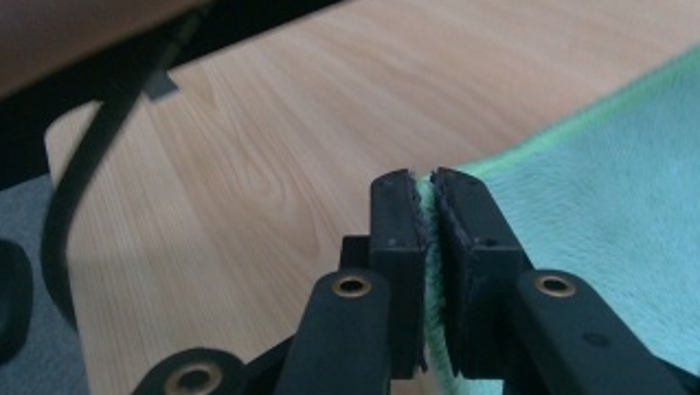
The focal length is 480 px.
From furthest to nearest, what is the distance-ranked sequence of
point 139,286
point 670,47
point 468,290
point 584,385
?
point 670,47 → point 139,286 → point 468,290 → point 584,385

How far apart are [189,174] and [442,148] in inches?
5.49

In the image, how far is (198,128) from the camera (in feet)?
0.987

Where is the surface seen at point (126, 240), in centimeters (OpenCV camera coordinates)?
(-10.9, 2.1, 24.2)

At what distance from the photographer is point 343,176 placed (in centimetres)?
24.6

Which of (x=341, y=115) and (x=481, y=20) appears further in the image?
(x=481, y=20)

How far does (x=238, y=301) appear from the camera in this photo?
0.668 ft

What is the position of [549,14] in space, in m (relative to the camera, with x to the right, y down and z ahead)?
(0.144, -0.132, 0.330)

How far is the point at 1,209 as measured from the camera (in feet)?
3.440

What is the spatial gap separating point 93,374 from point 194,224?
0.076 metres

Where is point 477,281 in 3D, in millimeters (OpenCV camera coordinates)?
(20, 13, 75)

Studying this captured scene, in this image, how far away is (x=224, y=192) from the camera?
0.254m

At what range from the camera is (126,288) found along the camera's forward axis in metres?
0.220

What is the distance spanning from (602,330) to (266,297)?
160mm

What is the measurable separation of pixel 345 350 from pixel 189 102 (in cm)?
29.9

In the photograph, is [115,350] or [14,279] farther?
[14,279]

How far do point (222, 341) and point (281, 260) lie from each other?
42 millimetres

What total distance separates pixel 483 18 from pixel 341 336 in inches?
13.08

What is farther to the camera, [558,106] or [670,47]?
[670,47]

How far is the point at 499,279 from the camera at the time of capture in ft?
0.244

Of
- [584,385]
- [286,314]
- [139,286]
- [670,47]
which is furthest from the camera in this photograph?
[670,47]

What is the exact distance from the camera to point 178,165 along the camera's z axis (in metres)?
0.278

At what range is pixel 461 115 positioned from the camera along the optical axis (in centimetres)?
26.5
